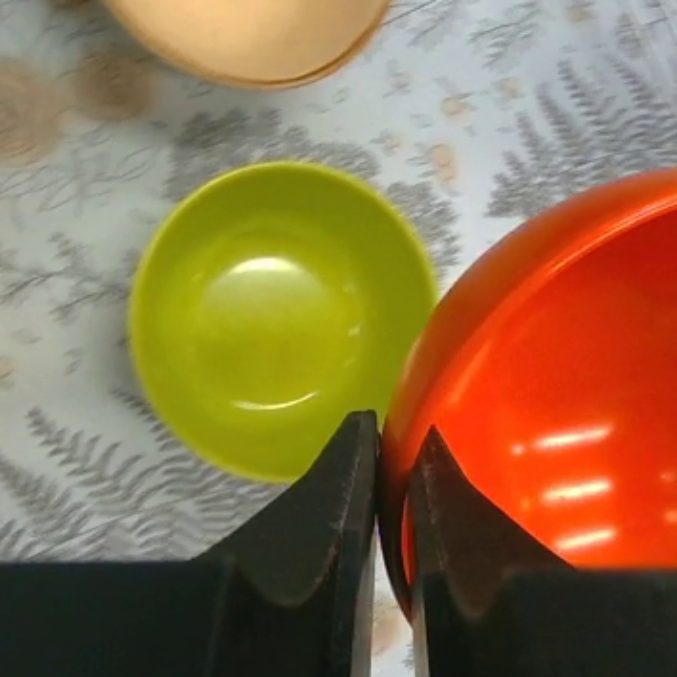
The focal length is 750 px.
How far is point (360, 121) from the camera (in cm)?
32.6
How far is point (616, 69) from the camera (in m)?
0.379
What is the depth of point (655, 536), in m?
0.177
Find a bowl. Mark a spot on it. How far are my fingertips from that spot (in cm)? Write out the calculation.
Where the fingertips would meet: at (391, 436), depth ≈ 14.9 cm
Bowl: at (283, 299), depth ≈ 30.5 cm
Forward = object depth - fingertip depth = 30.5 - 14.9 = 15.6 cm
Right of the fingertips ≈ -4.5 cm
Down from the fingertips ≈ -3.7 cm
Straight-line distance = sqrt(forward^2 + right^2 + down^2) = sqrt(15.6^2 + (-4.5)^2 + (-3.7)^2) = 16.7 cm
